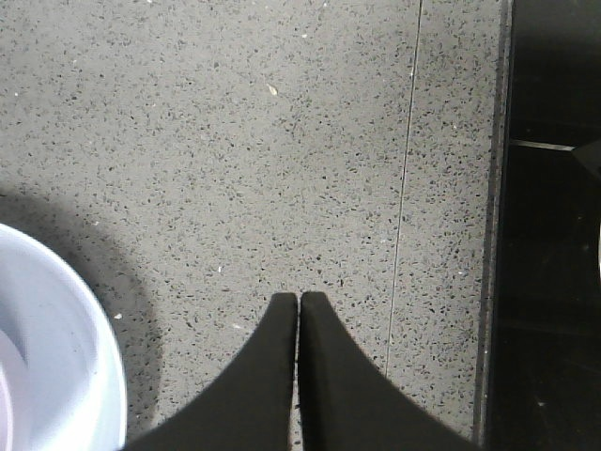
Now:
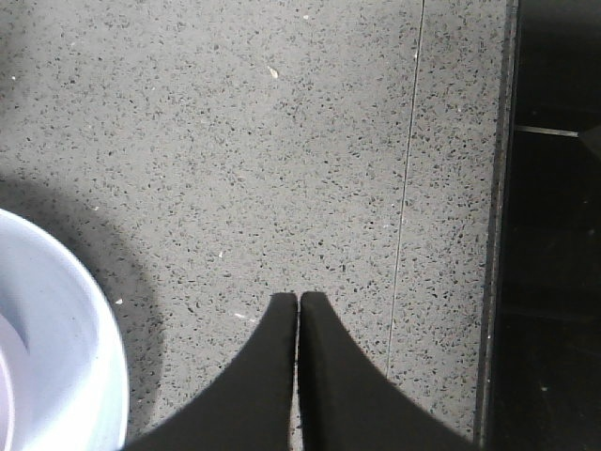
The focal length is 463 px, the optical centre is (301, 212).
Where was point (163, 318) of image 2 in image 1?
[162, 332]
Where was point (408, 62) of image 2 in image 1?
[404, 80]
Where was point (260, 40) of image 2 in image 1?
[259, 58]
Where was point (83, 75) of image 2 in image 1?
[84, 92]
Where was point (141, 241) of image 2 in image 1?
[140, 255]
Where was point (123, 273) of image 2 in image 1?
[122, 288]
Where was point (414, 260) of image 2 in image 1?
[411, 275]
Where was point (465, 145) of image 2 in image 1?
[460, 161]
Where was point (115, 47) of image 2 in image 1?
[117, 64]
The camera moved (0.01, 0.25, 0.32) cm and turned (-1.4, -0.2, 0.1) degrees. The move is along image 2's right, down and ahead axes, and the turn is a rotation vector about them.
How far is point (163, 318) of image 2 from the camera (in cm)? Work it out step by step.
Same point in image 1: (162, 332)
Lens distortion: small
Corrected for the turn = (162, 332) rotated by (1.4, 0.2, -0.1) degrees = (165, 320)
Parallax in x = 165 - 163 = 2 px, too small to triangulate
Depth ≈ 28.3 cm
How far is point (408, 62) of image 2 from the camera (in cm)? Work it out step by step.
Same point in image 1: (404, 80)
Lens distortion: small
Corrected for the turn = (404, 80) rotated by (1.4, 0.2, -0.1) degrees = (406, 67)
Parallax in y = 67 - 62 = 5 px, too small to triangulate
Depth ≈ 30.2 cm
